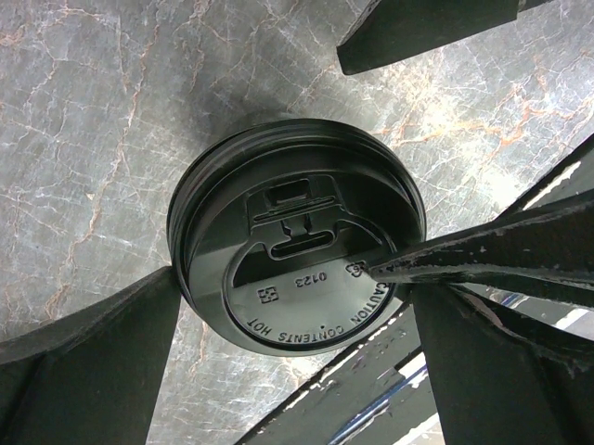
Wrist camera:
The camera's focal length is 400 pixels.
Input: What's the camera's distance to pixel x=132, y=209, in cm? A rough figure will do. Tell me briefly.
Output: The distance between the lens and pixel x=132, y=209 is 24 centimeters.
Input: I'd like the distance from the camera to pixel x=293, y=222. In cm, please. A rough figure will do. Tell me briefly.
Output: From the viewpoint of this photo, pixel x=293, y=222 is 12 centimeters away.
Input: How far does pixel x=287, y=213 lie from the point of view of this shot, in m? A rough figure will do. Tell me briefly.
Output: The depth of pixel x=287, y=213 is 0.12 meters.
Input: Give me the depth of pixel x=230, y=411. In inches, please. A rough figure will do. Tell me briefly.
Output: Pixel x=230, y=411 sits 13 inches from the camera.
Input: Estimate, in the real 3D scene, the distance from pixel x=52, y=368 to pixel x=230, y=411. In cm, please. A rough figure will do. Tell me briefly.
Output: The straight-line distance between pixel x=52, y=368 and pixel x=230, y=411 is 29 centimeters.
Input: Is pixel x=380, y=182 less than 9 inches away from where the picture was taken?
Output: yes
